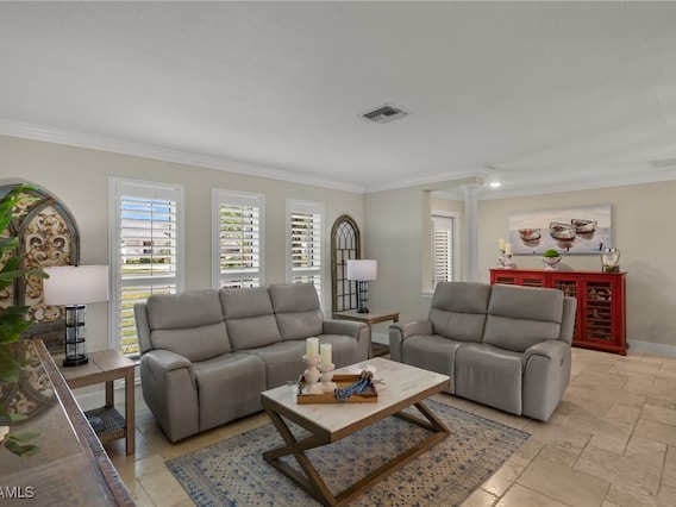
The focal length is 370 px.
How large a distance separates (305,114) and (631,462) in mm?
3287

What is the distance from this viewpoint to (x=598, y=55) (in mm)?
2028

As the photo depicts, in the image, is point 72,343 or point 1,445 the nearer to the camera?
point 1,445

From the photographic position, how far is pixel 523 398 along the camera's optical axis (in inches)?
122

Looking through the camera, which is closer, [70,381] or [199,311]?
[70,381]

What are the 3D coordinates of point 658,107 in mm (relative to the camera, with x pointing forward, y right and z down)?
(2755, 2335, -1062)

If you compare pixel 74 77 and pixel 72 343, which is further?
pixel 72 343

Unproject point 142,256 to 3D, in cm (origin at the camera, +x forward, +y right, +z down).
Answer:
(365, -192, 3)

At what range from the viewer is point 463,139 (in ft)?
11.6

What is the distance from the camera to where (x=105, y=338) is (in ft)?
11.3

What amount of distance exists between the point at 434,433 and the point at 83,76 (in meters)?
3.35

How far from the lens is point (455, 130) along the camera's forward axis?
3255 millimetres

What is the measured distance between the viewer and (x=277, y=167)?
461 cm

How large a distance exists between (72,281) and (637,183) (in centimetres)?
666

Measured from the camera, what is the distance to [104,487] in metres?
0.69

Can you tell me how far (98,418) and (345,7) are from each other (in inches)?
123

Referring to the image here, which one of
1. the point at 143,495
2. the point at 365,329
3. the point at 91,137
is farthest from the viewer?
the point at 365,329

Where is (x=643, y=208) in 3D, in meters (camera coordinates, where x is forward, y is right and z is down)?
(5.20, 4.20, -0.61)

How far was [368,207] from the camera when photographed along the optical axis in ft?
19.6

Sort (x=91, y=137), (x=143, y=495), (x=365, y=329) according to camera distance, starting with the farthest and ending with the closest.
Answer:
(x=365, y=329), (x=91, y=137), (x=143, y=495)

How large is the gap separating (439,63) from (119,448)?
130 inches

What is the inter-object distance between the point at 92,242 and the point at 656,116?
4803 mm

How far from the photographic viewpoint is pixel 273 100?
2.60 metres
